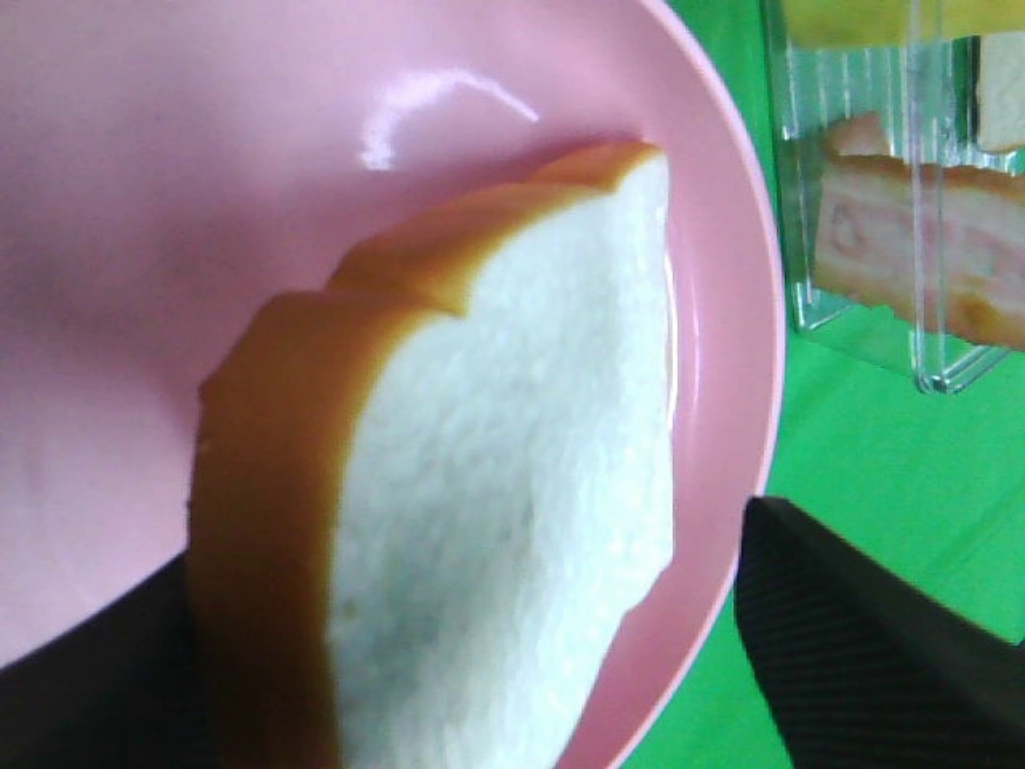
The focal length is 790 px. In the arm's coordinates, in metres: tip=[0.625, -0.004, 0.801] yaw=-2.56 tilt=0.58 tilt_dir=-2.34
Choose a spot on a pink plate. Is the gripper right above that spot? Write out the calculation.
Pink plate: at (200, 148)
Spot straight below the gripper: (355, 438)
Offset right in the picture: about -0.028 m
Offset up in the picture: about 0.059 m
Picture right, in the arm's axes = (cos(yaw), sin(yaw)) = (cos(-2.56), sin(-2.56)) = (-0.836, -0.549)
Picture up, in the arm's axes = (-sin(yaw), cos(yaw)) = (0.549, -0.836)
Move = offset right * picture right + offset up * picture up = -0.028 * (-0.836, -0.549) + 0.059 * (0.549, -0.836) = (0.056, -0.034) m
Target = tip + move = (0.625, -0.004) + (0.056, -0.034) = (0.681, -0.038) m
Length of the move = sqrt(0.056^2 + (-0.034)^2) = 0.066 m
Lined up (within 0.02 m)? 0.066 >= 0.02, so no
